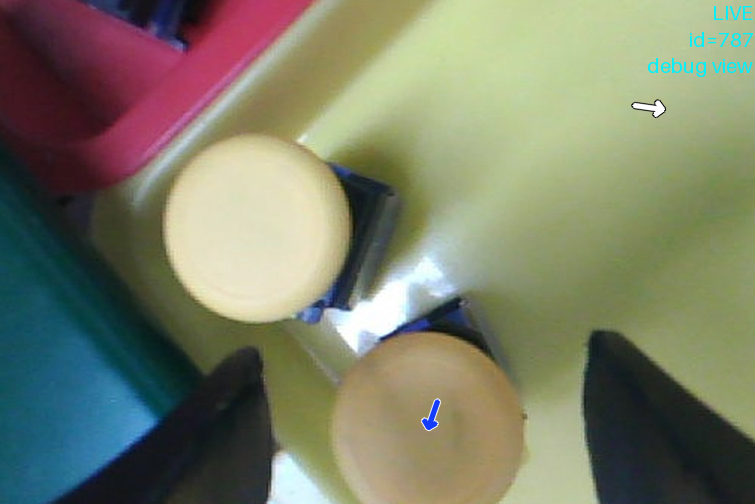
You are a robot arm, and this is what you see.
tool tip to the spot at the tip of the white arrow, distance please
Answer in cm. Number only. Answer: 12.6
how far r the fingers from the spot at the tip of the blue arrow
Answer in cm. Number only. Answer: 2.3
